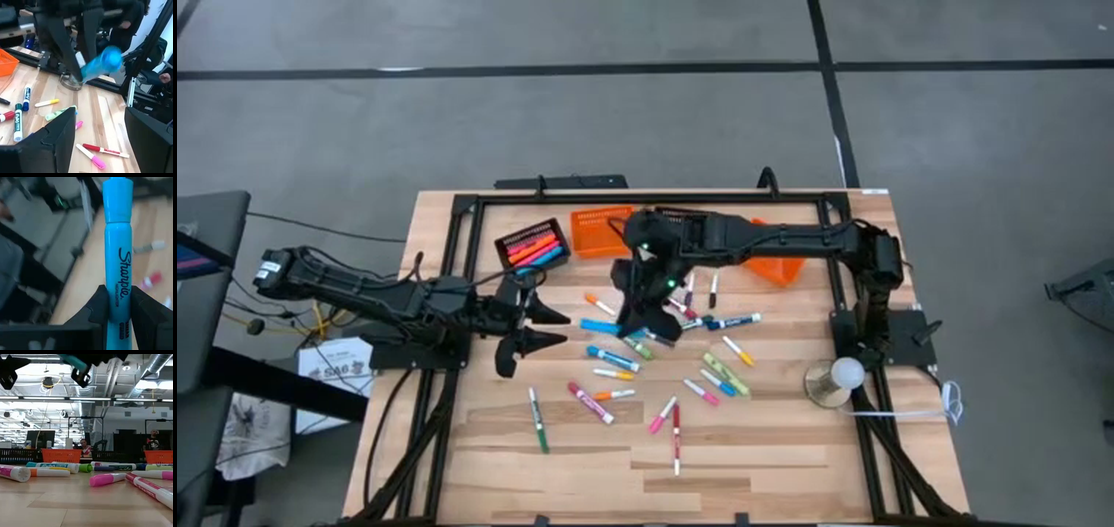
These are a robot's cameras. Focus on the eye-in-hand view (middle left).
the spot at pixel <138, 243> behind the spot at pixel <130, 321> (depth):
12.1 inches
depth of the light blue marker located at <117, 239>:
3.4 inches
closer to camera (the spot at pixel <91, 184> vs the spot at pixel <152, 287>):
The spot at pixel <152, 287>
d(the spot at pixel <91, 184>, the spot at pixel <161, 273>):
14.2 inches
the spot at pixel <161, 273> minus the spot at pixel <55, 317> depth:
-4.4 inches
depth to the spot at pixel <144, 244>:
15.3 inches
